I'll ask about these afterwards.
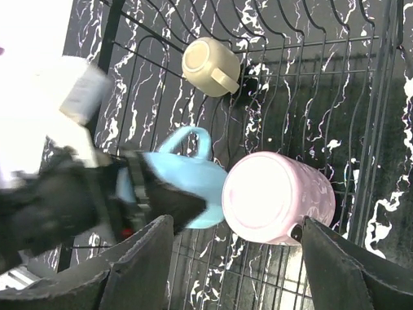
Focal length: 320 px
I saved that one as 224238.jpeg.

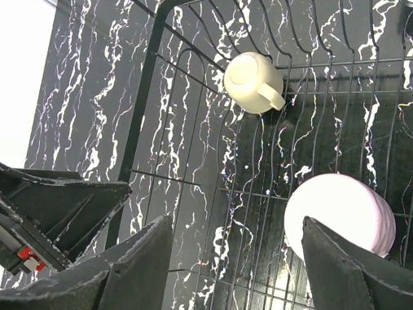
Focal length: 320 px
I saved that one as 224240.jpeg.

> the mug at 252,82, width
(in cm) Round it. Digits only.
6
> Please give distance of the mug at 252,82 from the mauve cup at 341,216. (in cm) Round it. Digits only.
19
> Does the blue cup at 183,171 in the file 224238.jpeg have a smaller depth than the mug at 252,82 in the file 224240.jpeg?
yes
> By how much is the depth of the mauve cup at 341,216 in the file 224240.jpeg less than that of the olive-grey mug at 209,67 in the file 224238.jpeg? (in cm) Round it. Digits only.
12
